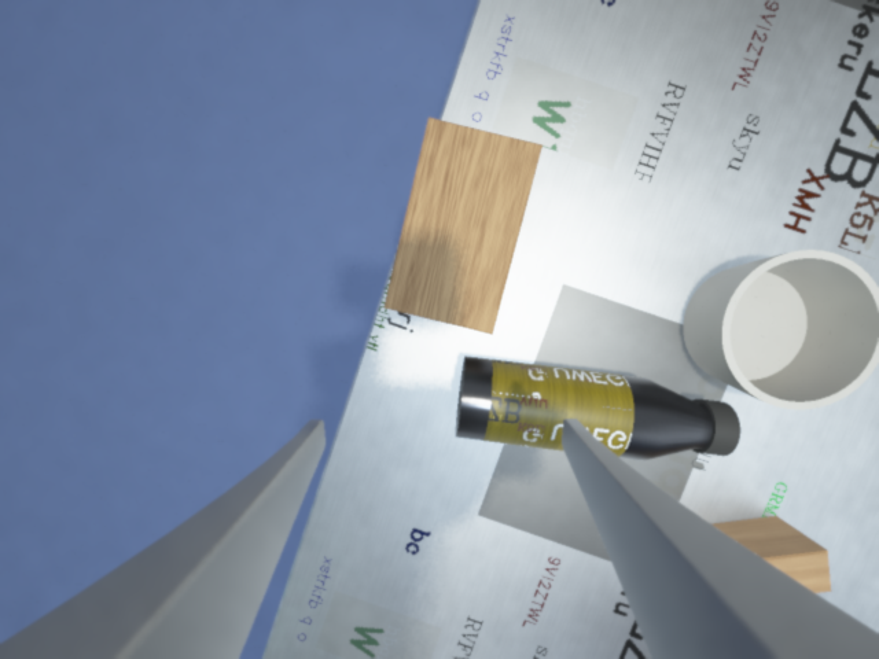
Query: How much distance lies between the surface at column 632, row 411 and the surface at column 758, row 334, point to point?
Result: 10.4 centimetres
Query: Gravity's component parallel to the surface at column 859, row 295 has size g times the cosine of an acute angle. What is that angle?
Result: 4 deg
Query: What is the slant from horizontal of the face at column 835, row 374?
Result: 85 deg
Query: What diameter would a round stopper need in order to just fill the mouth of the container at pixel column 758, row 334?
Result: 7.2 centimetres
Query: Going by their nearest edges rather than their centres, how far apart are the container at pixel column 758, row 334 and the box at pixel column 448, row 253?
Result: 10.9 centimetres
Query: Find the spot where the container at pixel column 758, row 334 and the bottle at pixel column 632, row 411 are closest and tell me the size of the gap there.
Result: 0.9 centimetres
